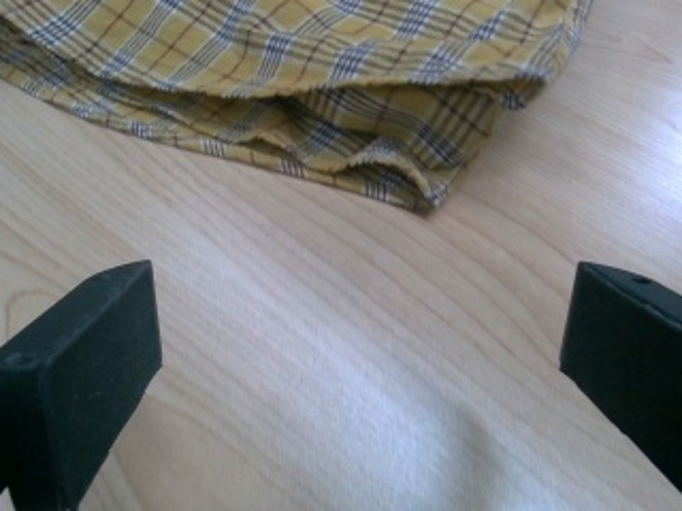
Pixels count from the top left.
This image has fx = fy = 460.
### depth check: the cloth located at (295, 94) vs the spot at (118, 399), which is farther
the cloth located at (295, 94)

